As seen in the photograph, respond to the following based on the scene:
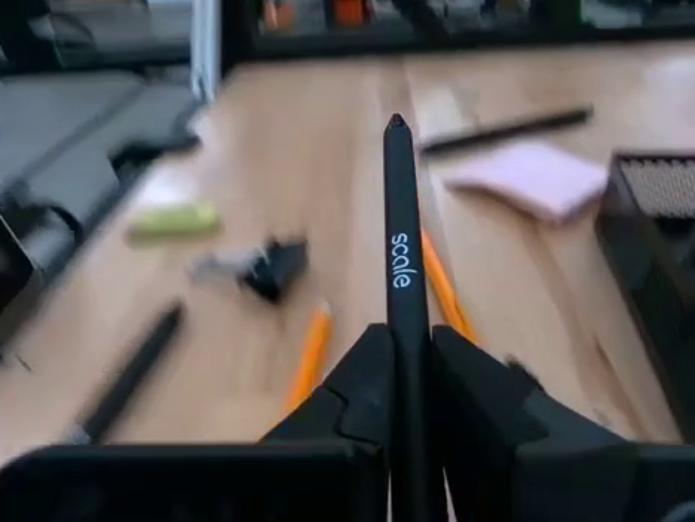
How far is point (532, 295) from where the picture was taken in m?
0.199

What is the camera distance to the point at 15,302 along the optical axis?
198 millimetres

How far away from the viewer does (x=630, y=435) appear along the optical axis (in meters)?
0.144

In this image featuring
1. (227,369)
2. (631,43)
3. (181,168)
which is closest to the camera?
(227,369)

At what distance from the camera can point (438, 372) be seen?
8.5 centimetres

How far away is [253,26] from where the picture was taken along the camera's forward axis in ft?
1.744

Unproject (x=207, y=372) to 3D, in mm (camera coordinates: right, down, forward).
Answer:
(-52, 41, 179)

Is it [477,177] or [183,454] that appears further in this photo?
[477,177]

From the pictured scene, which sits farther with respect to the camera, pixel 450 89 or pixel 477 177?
pixel 450 89

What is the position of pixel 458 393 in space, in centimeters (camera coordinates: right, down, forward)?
(1.7, 2.1, 7.5)

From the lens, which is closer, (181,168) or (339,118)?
(181,168)

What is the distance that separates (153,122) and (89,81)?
0.209 metres

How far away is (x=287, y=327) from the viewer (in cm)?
19.4

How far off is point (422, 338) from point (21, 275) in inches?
7.27

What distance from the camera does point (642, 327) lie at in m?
0.173

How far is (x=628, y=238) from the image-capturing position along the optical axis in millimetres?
189

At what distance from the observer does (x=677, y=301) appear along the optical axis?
0.485 ft

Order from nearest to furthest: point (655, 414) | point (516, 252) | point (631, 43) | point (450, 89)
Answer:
point (655, 414) < point (516, 252) < point (450, 89) < point (631, 43)

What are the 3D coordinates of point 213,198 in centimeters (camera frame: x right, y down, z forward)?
(-8.0, -3.7, 28.9)

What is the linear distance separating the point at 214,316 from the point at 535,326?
0.130 metres

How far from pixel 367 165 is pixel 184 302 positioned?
0.497ft

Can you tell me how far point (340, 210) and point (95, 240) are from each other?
0.133 metres

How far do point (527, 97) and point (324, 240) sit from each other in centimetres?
25.5
